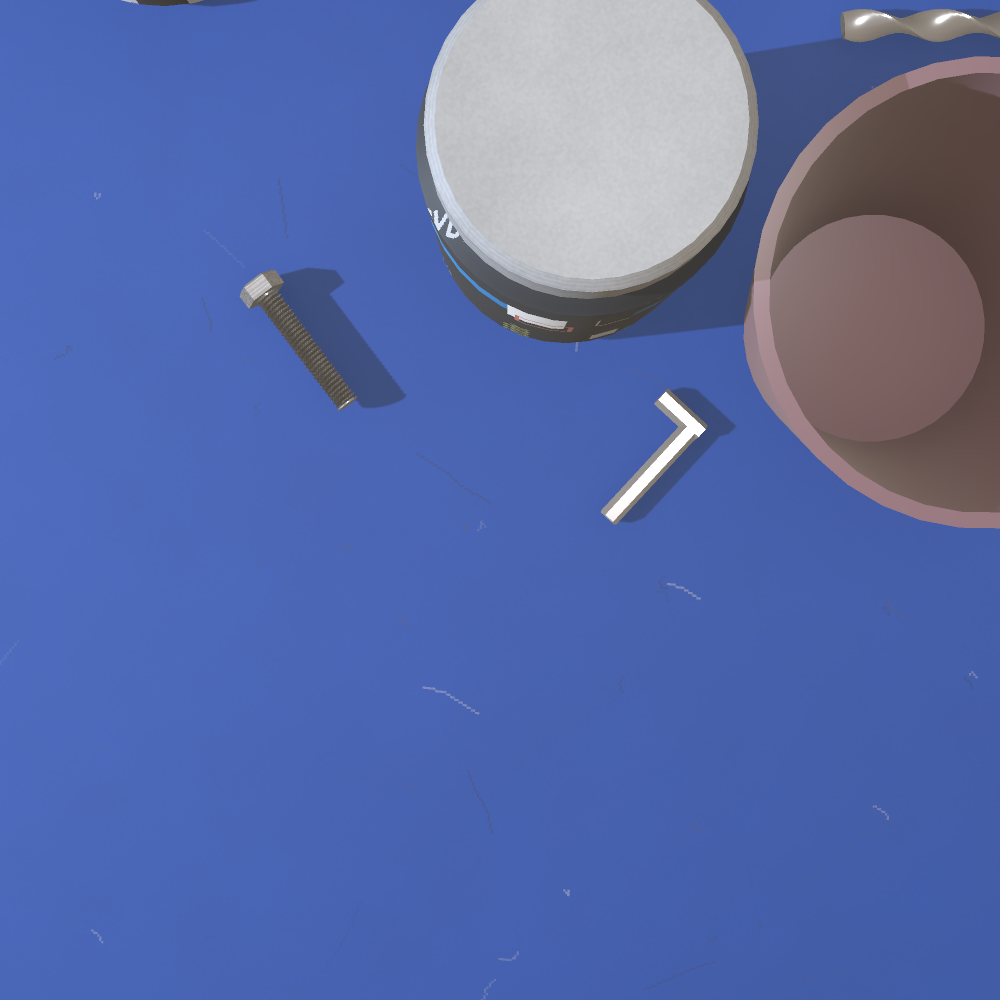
(1) Identify the one closer to the camera: the jar at (x=584, y=157) or the bolt at (x=296, y=335).
Solution: the jar
(2) Identify the one closer to the camera: the surface at (x=92, y=131) or the surface at (x=990, y=152).
Solution: the surface at (x=990, y=152)
(3) The hex key at (x=659, y=458) is how far from the camera? Report lengths in centimeters.
Solution: approx. 31.8 centimetres
(4) What is the distance between the camera and the surface at (x=22, y=237)? Report lengths in centimeters.
Solution: approx. 32.0 centimetres
(5) Figure out whether the surface at (x=410, y=877) or the surface at (x=638, y=37) is nearer the camera.
Solution: the surface at (x=638, y=37)
